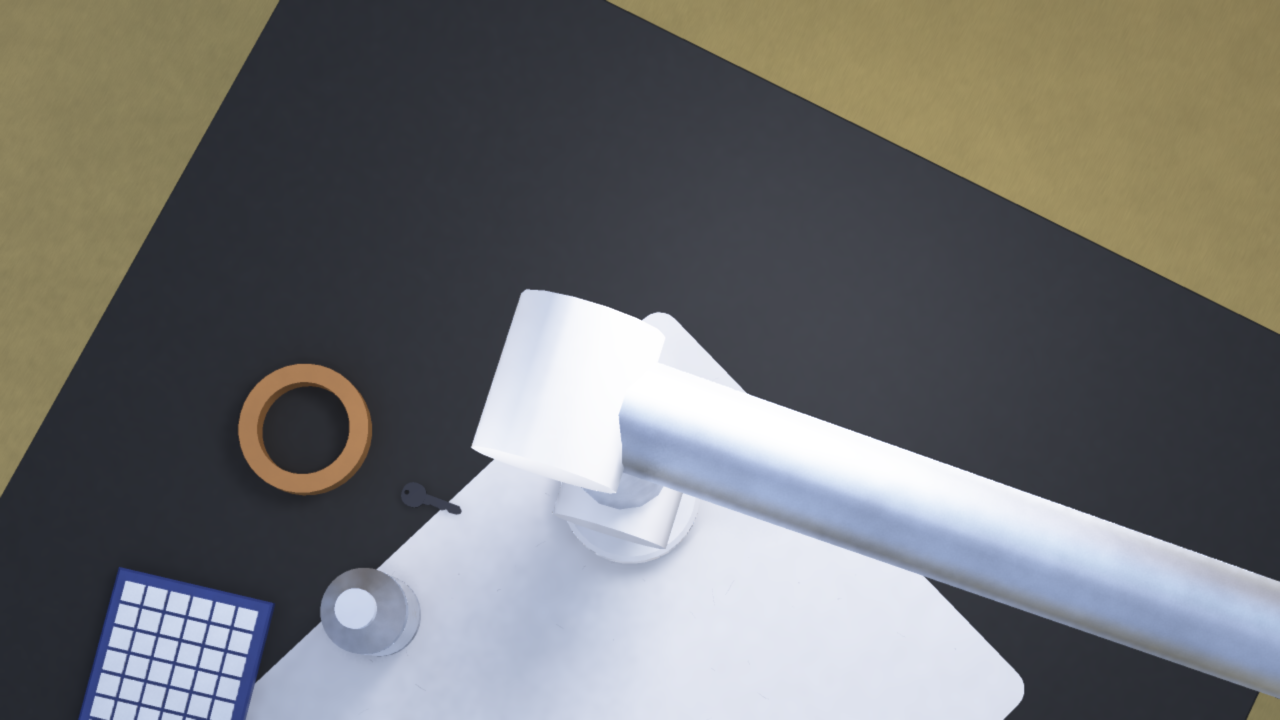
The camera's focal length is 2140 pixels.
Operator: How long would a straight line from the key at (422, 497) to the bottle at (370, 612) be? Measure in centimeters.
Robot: around 18 cm
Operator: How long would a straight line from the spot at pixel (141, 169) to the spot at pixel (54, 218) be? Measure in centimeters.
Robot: around 11 cm
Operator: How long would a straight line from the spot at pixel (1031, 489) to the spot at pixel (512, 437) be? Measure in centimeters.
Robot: around 70 cm
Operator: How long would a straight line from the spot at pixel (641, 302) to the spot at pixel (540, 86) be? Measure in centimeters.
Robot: around 21 cm
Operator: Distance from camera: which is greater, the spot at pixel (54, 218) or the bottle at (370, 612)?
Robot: the spot at pixel (54, 218)
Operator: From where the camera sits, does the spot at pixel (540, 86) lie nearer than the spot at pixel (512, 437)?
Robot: no
